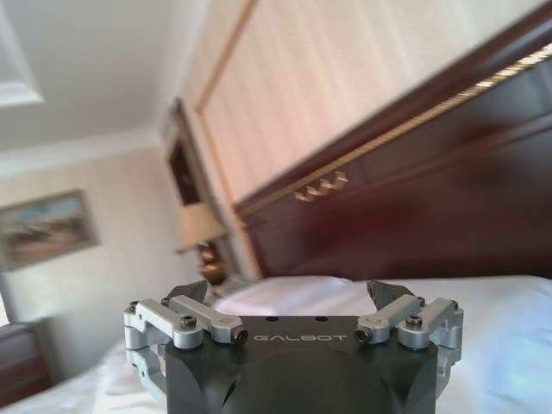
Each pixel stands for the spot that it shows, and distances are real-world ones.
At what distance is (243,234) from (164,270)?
1.668 m

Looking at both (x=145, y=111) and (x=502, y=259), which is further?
(x=145, y=111)

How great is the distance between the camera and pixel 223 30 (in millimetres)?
1826

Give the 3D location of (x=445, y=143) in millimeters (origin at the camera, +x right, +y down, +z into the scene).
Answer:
(454, -171, 880)

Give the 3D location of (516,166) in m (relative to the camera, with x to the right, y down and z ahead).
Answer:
(0.548, -0.095, 0.752)

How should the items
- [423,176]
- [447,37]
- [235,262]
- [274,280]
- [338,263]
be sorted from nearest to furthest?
[447,37], [423,176], [338,263], [274,280], [235,262]

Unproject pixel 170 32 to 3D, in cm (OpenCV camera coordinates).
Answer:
(-71.5, -124.3, 236.0)

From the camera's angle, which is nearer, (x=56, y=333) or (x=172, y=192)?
(x=56, y=333)

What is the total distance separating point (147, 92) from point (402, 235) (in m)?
2.760

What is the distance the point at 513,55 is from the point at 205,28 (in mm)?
1781

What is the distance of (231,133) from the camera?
2127 mm

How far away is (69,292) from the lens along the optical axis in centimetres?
324.6

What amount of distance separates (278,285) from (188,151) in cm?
170.2

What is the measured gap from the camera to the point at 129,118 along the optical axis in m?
3.437

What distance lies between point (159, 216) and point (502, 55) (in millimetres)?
3510

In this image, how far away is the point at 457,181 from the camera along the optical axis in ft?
2.890

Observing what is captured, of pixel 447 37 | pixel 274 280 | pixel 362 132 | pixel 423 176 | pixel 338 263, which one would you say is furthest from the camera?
pixel 274 280

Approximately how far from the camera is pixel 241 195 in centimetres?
226.7

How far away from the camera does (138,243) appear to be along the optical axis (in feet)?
11.763

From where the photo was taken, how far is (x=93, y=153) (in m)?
3.564

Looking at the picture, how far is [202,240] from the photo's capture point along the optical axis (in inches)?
96.19

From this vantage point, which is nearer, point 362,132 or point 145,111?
point 362,132

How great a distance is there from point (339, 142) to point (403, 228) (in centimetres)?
37.1
